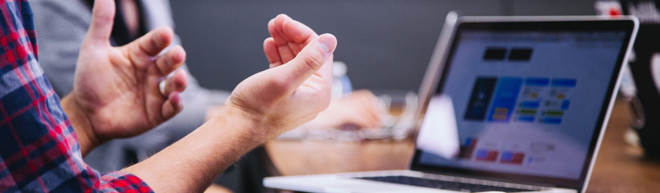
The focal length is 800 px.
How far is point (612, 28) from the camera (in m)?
0.991
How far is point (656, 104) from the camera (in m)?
1.129
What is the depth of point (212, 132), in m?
0.849
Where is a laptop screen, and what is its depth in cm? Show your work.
Position in the image: (522, 101)
Endpoints: (419, 141), (621, 59)
Apparent span = √((621 - 419)² + (141 - 59)²) = 218 px
Physical span ≈ 28.0 cm
Depth = focal length · physical span / apparent span = 800 · 28.0 / 218 = 102.8 cm
